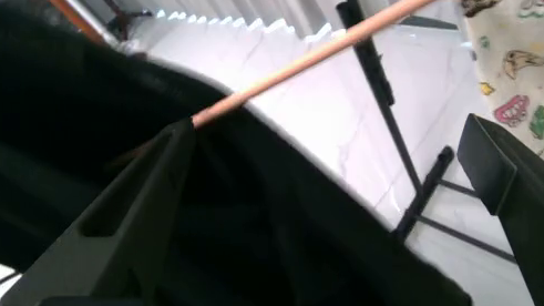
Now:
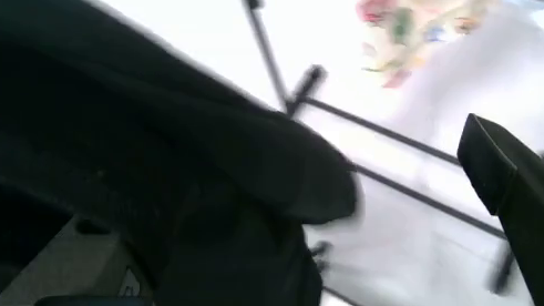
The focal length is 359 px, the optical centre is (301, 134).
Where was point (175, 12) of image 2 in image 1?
[310, 106]
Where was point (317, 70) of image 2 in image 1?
[448, 151]
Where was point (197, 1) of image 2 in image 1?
[329, 95]
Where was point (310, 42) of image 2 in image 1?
[439, 124]
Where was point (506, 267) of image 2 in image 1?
out of view
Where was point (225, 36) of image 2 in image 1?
[355, 124]
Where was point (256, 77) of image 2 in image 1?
[387, 161]
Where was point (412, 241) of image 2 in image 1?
out of view
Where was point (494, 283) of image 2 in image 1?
out of view
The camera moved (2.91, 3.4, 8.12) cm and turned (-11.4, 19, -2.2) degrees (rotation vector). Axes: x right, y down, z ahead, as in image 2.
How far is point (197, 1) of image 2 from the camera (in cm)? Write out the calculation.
In image 1: (329, 95)
Lens distortion: small
Corrected for the turn = (329, 95) rotated by (11.4, -19, 2.2) degrees = (209, 16)
Parallax in y = 16 - 1 = 15 px
Pixels from centre = 16 - 134 = -118 px
Depth = (focal length * move down - pixels from centre * move ahead) / parallax = (359 * 3.4 - (-118) * 8.12) / 15 = (1220.6 - (-958.16)) / 15 = 2178.76 / 15 = 145.3 cm
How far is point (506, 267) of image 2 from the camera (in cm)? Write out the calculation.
In image 1: out of view, so can't triangulate
Depth ≈ 82.9 cm
